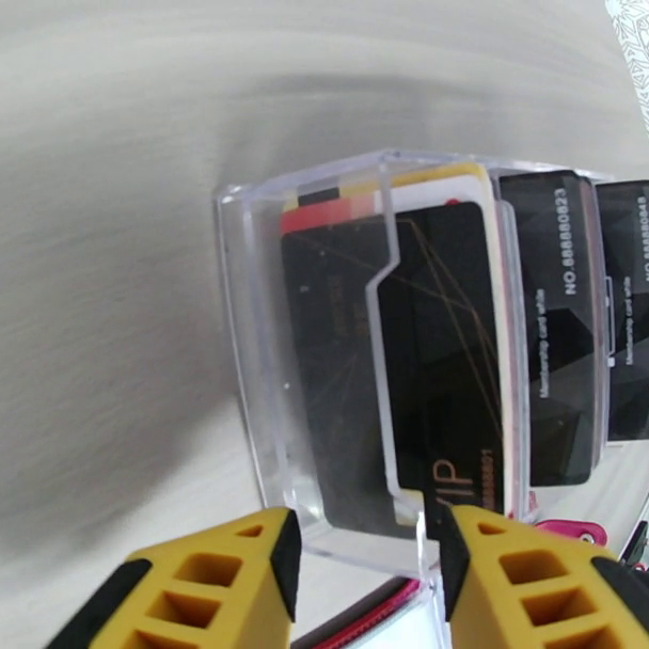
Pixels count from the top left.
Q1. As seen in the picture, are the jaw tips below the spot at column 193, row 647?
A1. No.

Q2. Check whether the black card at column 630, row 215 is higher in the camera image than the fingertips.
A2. Yes.

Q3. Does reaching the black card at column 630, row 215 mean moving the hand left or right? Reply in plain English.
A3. Aligning the TCP with the black card at column 630, row 215 requires a shift to the right.

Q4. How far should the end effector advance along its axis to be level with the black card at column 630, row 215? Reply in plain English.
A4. The approach-axis offset between the TCP and the black card at column 630, row 215 is 6.5cm.

